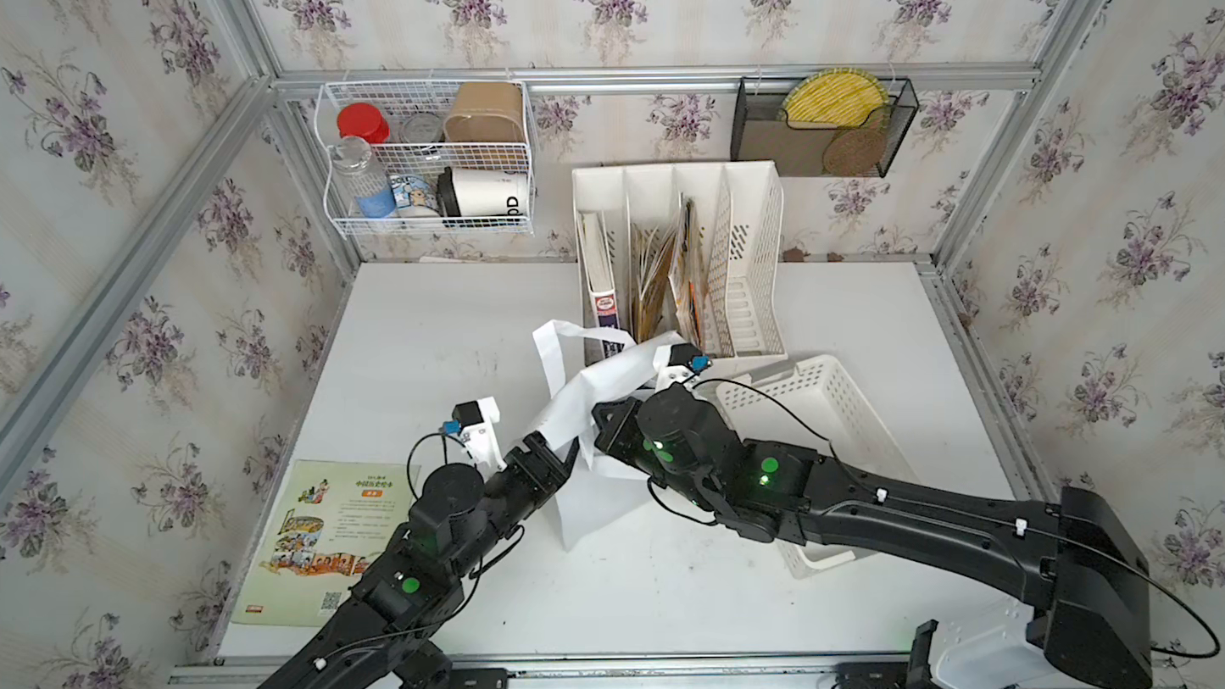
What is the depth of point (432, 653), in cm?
68.6
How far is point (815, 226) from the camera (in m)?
1.225
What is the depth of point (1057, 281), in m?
0.989
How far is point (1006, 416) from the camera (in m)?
1.064
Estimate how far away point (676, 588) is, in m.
0.842
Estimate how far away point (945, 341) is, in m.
1.105
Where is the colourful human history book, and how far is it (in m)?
(687, 254), 0.923 m
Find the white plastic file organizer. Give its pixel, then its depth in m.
(694, 248), 0.902 m
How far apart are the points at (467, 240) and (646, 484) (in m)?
0.758
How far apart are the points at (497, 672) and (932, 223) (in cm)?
108.3
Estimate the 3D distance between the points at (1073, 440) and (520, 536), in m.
0.846
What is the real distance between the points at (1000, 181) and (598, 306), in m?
0.778
